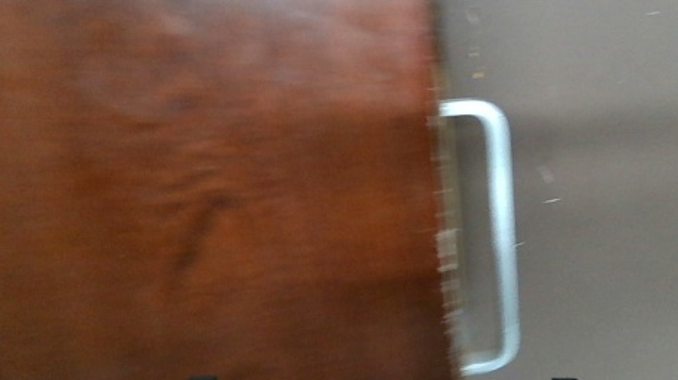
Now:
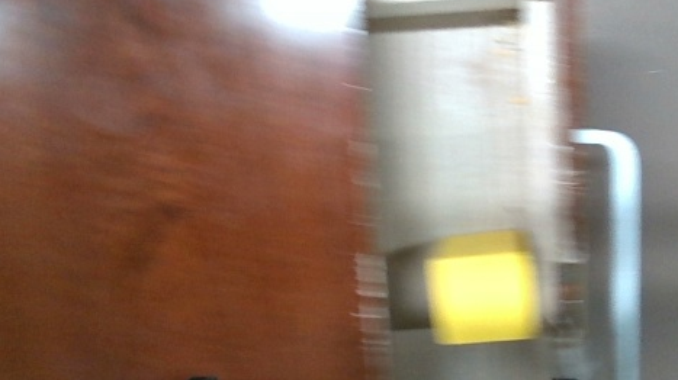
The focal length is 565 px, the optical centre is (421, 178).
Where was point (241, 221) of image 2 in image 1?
[301, 206]
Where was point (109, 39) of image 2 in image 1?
[130, 12]
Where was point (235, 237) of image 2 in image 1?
[295, 224]
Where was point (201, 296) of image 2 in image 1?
[258, 288]
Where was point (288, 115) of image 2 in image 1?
[350, 90]
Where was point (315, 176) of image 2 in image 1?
[383, 154]
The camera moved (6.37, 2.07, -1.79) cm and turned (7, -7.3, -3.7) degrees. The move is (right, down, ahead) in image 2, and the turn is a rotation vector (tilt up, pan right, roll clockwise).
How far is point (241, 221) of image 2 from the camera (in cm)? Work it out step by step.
Match in image 1: (301, 206)
Lens distortion: small
Corrected for the turn = (301, 206) rotated by (-7, 7.3, 3.7) degrees = (370, 269)
Disparity in x = 370 - 241 = 129 px
Pixels from centre = 370 - 421 = -51 px
Depth = (focal length * move right - pixels from centre * move ahead) / disparity = (565 * 6.37 - (-51) * (-1.79)) / 129 = (3599.05 - 91.29) / 129 = 3507.76 / 129 = 27.2 cm
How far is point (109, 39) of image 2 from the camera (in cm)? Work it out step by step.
Match in image 1: (130, 12)
Lens distortion: small
Corrected for the turn = (130, 12) rotated by (-7, 7.3, 3.7) degrees = (231, 77)
Disparity in x = 231 - 109 = 122 px
Pixels from centre = 231 - 421 = -190 px
Depth = (focal length * move right - pixels from centre * move ahead) / disparity = (565 * 6.37 - (-190) * (-1.79)) / 122 = (3599.05 - 340.1) / 122 = 3258.95 / 122 = 26.7 cm
